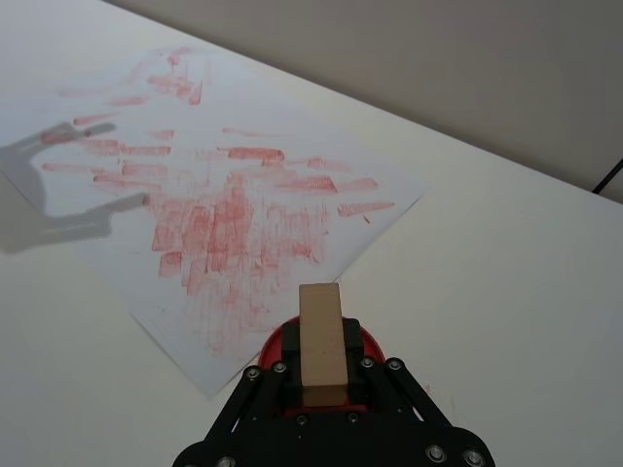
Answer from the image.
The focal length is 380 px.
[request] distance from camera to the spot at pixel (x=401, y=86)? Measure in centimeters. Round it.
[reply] The camera is 33 cm from the spot at pixel (x=401, y=86).
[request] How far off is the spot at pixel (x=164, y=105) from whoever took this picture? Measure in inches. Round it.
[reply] Around 13 in.
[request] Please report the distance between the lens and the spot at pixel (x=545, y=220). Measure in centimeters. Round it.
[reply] That's 27 cm.
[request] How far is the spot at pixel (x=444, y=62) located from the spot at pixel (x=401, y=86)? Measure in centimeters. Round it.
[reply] Around 4 cm.
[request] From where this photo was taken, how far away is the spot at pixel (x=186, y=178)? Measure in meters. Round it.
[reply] The camera is 0.27 m from the spot at pixel (x=186, y=178).
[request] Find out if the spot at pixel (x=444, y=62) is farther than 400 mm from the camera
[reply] no
